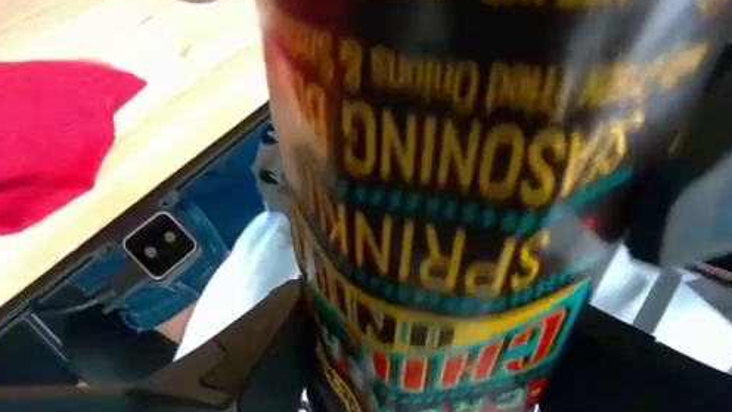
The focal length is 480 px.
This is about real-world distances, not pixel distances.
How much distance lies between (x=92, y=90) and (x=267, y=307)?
0.210 m

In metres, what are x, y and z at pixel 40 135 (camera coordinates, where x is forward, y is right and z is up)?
(0.233, -0.159, 0.035)

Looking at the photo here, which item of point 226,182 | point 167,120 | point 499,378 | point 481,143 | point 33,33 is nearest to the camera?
point 481,143

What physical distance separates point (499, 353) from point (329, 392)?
35mm

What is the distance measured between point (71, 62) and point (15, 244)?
132mm

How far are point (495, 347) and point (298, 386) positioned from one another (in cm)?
3.1

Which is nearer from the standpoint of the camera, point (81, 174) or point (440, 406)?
point (440, 406)

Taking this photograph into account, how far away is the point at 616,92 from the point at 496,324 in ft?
0.109

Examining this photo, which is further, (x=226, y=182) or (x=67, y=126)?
(x=226, y=182)

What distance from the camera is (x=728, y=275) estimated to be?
0.454 ft

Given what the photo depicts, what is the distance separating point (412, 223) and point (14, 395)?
3.9 cm

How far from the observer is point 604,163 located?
1.84 inches

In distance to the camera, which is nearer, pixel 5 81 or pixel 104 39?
pixel 5 81

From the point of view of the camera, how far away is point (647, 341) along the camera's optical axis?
7.2cm

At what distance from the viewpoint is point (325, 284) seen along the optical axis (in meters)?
0.070

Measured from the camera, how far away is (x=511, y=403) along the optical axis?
0.077 meters

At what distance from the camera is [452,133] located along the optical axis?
0.155ft

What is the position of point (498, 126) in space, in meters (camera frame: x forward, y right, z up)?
(0.046, 0.013, 0.008)

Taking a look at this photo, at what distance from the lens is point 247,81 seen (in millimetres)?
378

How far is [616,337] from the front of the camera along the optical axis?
0.240 ft

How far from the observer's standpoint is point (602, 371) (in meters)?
0.069

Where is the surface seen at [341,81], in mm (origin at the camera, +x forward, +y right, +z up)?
(49, -2, 13)

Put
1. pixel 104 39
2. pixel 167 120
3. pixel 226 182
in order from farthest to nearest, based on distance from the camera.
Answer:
1. pixel 226 182
2. pixel 167 120
3. pixel 104 39
